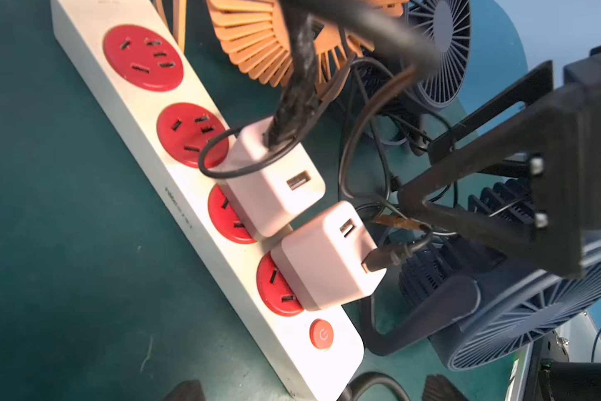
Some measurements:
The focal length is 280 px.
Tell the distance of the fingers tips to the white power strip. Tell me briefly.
I'd put it at 7.1 inches.
